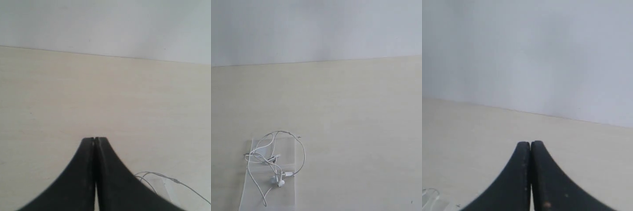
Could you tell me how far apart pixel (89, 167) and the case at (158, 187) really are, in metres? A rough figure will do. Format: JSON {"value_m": 0.35}
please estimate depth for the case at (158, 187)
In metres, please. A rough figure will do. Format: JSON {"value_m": 0.40}
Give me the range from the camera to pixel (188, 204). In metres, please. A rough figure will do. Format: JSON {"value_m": 0.40}
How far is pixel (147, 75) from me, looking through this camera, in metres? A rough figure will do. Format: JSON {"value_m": 0.67}
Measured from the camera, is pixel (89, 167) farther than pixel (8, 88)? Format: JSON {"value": false}
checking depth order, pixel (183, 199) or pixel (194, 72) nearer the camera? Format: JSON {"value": "pixel (183, 199)"}
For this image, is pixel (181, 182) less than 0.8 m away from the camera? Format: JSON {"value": true}
